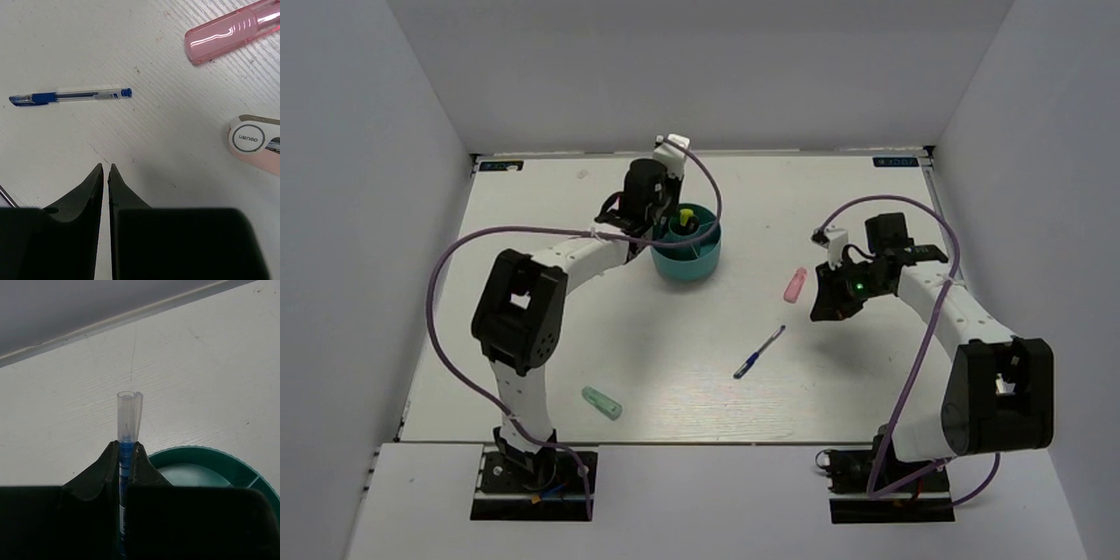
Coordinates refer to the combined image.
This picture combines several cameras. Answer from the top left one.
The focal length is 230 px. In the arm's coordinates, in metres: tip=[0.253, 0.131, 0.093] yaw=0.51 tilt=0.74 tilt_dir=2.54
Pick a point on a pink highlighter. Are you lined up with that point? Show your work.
Pink highlighter: at (238, 29)
Going straight down, the gripper lands at: (141, 141)
Offset right in the picture ~ 0.073 m
Offset up in the picture ~ 0.093 m
Picture right, in the arm's axes = (cos(yaw), sin(yaw)) = (cos(0.51), sin(0.51)) = (0.873, 0.488)
Picture up, in the arm's axes = (-sin(yaw), cos(yaw)) = (-0.488, 0.873)
Move = offset right * picture right + offset up * picture up = 0.073 * (0.873, 0.488) + 0.093 * (-0.488, 0.873) = (0.018, 0.117) m
Goal = tip + move = (0.253, 0.131) + (0.018, 0.117) = (0.271, 0.248) m
Length of the move = sqrt(0.018**2 + 0.117**2) = 0.118 m
Lined up (within 0.02 m)? 0.118 >= 0.02, so no
